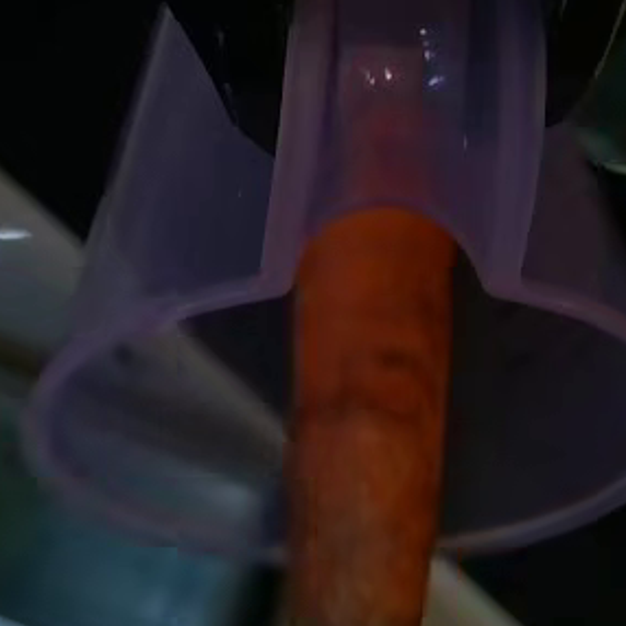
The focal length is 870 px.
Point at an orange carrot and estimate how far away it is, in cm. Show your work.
Pixel: (360, 449)
Opposite edges: (288, 478), (441, 486)
Size in pixels = sqrt((441 - 288)**2 + (486 - 478)**2) = 153 px
Real size ~ 1.7 cm
Distance = focal length * real size / size in pixels = 870 * 1.7 / 153 = 9.7 cm
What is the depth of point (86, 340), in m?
0.097
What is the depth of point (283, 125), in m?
0.080
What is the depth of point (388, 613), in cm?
9.1
